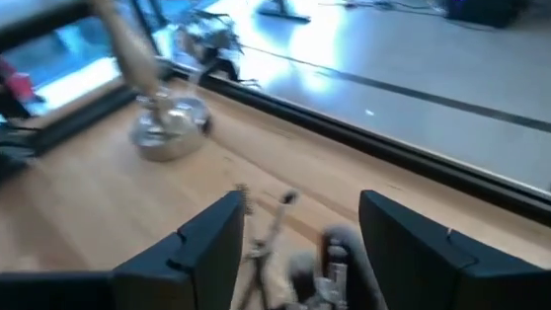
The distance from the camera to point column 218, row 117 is 0.54 metres.
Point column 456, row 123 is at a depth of 1.69 metres.
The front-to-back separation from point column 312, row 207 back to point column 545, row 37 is 1.72 metres.
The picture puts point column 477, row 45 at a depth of 2.18 metres.
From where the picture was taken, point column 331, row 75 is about 2.32 metres away.
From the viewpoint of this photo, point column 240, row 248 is 0.10 metres away.
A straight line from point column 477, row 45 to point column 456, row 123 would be 0.89 metres long.
